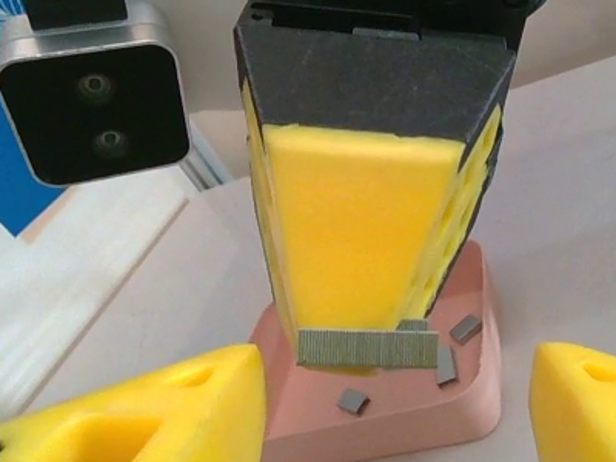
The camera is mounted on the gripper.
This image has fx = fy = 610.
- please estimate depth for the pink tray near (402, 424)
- I'd estimate 32.3 cm.
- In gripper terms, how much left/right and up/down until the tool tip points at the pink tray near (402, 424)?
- The move is 0.5 cm to the right and 20.0 cm down.
